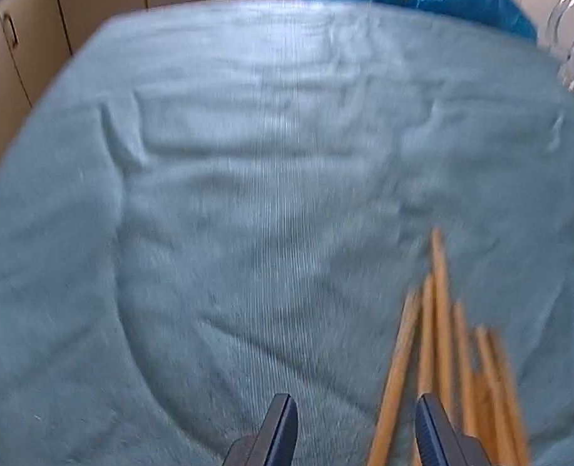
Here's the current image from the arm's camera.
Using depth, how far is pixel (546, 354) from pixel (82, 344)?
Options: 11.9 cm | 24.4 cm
24.4 cm
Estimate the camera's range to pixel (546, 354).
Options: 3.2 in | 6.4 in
6.4 in
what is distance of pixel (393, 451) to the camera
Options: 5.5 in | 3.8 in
5.5 in
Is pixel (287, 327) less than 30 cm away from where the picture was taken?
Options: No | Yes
Yes
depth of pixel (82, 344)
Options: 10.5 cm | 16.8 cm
16.8 cm
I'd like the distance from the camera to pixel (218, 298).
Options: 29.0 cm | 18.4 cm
18.4 cm
